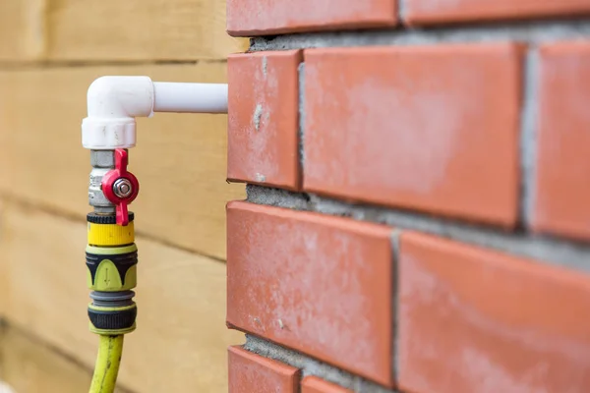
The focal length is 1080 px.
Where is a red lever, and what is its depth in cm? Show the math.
Position in the image: (120, 186)
Opposite edges: (119, 148), (122, 225)
Size in the image = √((122 - 119)² + (225 - 148)²) = 77 px
True size ≈ 6.1 cm
Distance = focal length · true size / size in the image = 1080 · 6.1 / 77 = 85.6 cm
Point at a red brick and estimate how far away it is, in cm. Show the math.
Position in the image: (416, 127)
Opposite edges: (306, 113), (516, 142)
Size in the image = √((516 - 306)² + (142 - 113)²) = 212 px
True size ≈ 13.8 cm
Distance = focal length · true size / size in the image = 1080 · 13.8 / 212 = 70.3 cm
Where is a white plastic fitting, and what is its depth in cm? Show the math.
Position in the image: (141, 103)
Opposite edges: (82, 121), (226, 87)
Size in the image = √((226 - 82)² + (121 - 87)²) = 148 px
True size ≈ 12.0 cm
Distance = focal length · true size / size in the image = 1080 · 12.0 / 148 = 87.6 cm
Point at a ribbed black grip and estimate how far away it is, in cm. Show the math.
Position in the image: (113, 318)
Opposite edges: (90, 319), (135, 318)
Size in the image = √((135 - 90)² + (319 - 318)²) = 45 px
True size ≈ 3.6 cm
Distance = focal length · true size / size in the image = 1080 · 3.6 / 45 = 86.4 cm
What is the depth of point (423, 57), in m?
0.696
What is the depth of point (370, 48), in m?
0.730
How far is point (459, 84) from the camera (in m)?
0.678
